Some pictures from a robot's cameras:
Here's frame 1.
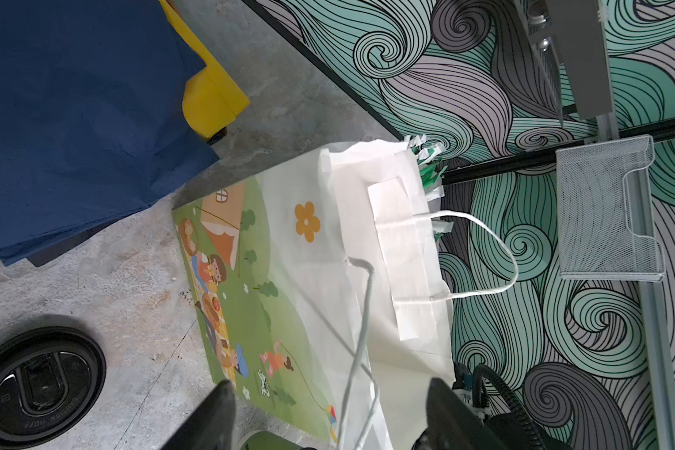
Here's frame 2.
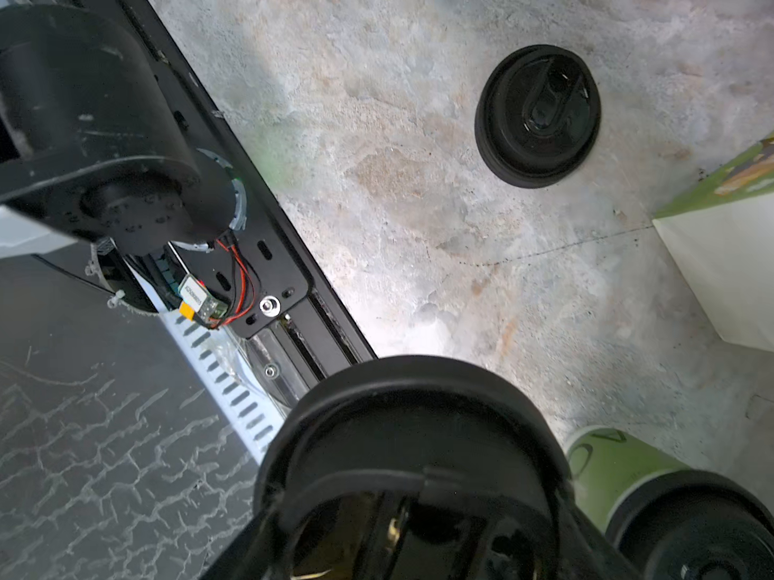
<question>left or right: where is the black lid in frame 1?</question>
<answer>left</answer>
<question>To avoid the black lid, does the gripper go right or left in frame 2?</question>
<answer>left</answer>
